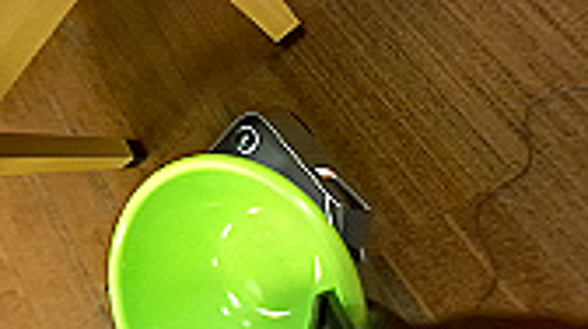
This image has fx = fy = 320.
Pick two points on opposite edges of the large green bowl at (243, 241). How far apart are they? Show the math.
Physical size ≈ 11.4 cm
Endpoints: (113, 241), (341, 241)
Size in the image = 341 − 113 = 228 px
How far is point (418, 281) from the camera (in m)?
0.775
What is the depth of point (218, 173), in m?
0.159
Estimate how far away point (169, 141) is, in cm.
106.2
